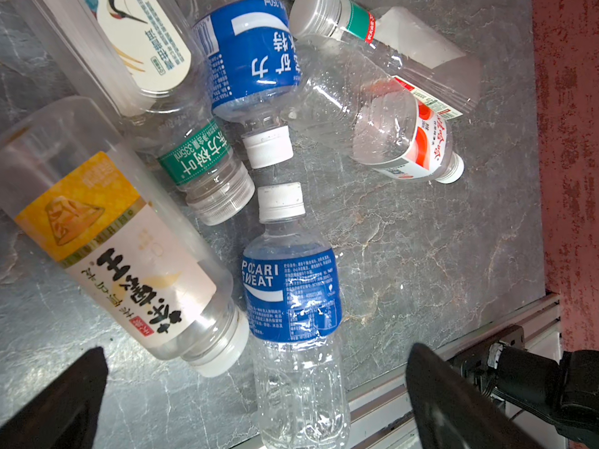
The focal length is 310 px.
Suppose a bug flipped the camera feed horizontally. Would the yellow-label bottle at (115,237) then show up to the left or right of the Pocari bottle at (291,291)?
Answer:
Right.
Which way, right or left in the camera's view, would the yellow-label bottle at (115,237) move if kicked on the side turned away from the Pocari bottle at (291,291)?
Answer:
Right.
